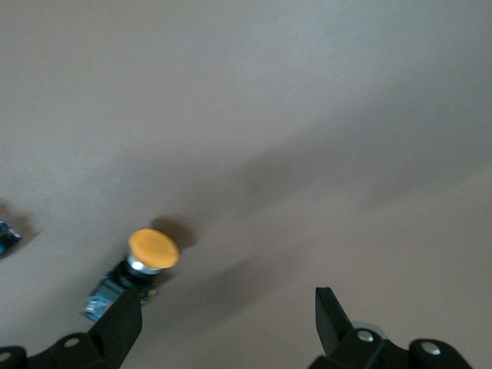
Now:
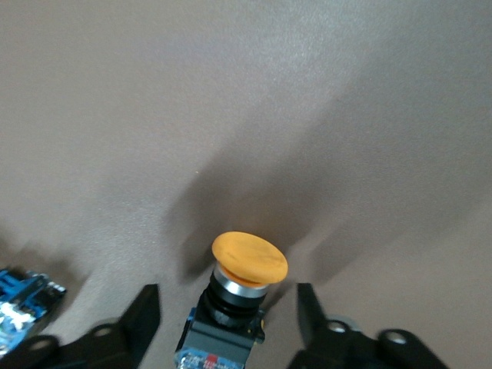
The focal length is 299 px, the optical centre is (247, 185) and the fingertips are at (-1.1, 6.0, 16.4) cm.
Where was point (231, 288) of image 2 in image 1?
[136, 266]
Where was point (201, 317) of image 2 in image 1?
[112, 278]
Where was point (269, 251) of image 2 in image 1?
[167, 248]
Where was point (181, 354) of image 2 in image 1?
[91, 298]
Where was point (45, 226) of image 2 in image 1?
[17, 191]
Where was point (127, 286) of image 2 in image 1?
[67, 245]
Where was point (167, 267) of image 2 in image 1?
[99, 239]
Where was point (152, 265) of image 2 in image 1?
[89, 236]
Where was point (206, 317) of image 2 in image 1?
[115, 279]
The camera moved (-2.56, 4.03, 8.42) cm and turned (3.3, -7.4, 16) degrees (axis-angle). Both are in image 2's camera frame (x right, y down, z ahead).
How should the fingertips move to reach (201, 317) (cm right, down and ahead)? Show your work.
In image 1: (112, 278)
Lens distortion: small
Without the rotation = (112, 278) rotated by (-3.3, 7.4, -16) degrees = (185, 321)
Shift in x = 185 − 201 = -16 px
Pixels from centre = 185 − 247 = -62 px
Depth = (focal length × move right − pixels from centre × move ahead) / shift = (299 × (-2.56) − (-62) × 8.42) / (-16) = (-765.44 − (-522.04)) / (-16) = -243.4 / (-16) = 15.2 cm
Right of the camera = (x − centre x) × depth / focal length = (201 − 247) × 15.2 / 299 = -2.3 cm
Down from the camera = (y − centre y) × depth / focal length = (317 − 185) × 15.2 / 299 = 6.7 cm
Offset = (right, down, depth) − fingertips = (-2.3, 6.7, 15.2) − (-1.1, 6.0, 16.4) = (-1.2, 0.7, -1.2) cm
Between the fingers? yes
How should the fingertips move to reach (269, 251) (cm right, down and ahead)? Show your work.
In image 1: (167, 248)
Lens distortion: small
Without the rotation = (167, 248) rotated by (-3.3, 7.4, -16) degrees = (228, 279)
Shift in x = 228 − 269 = -41 px
Pixels from centre = 228 − 247 = -19 px
Depth = (focal length × move right − pixels from centre × move ahead) / shift = (299 × (-2.56) − (-19) × 8.42) / (-41) = (-765.44 − (-159.98)) / (-41) = -605.46 / (-41) = 14.8 cm
Right of the camera = (x − centre x) × depth / focal length = (269 − 247) × 14.8 / 299 = 1.1 cm
Down from the camera = (y − centre y) × depth / focal length = (251 − 185) × 14.8 / 299 = 3.3 cm
Offset = (right, down, depth) − fingertips = (1.1, 3.3, 14.8) − (-1.1, 6.0, 16.4) = (2.2, -2.7, -1.6) cm
Between the fingers? no
